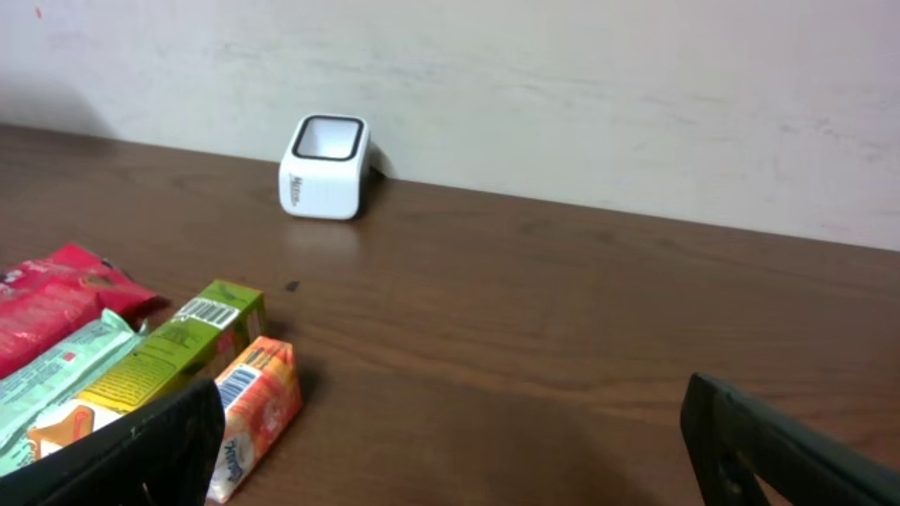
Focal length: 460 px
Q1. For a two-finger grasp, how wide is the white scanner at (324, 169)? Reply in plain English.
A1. I'd estimate 0.091 m.

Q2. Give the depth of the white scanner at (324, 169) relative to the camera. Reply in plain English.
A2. 0.485 m or so.

